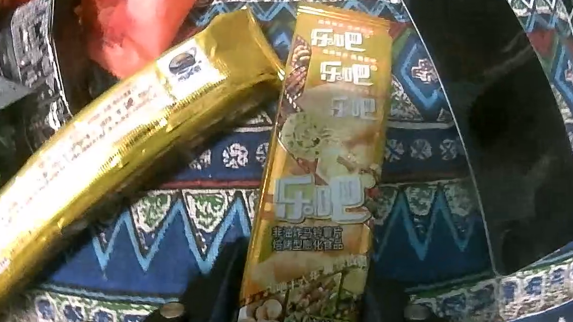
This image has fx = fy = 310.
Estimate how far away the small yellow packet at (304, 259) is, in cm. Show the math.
Actual size ≈ 3.8 cm
Opposite edges: (249, 249), (366, 271)
Apparent size = √((366 - 249)² + (271 - 249)²) = 119 px
Depth = focal length × actual size / apparent size = 310 × 3.8 / 119 = 9.9 cm
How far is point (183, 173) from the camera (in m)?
0.130
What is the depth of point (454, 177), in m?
0.134
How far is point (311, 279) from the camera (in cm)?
9.2
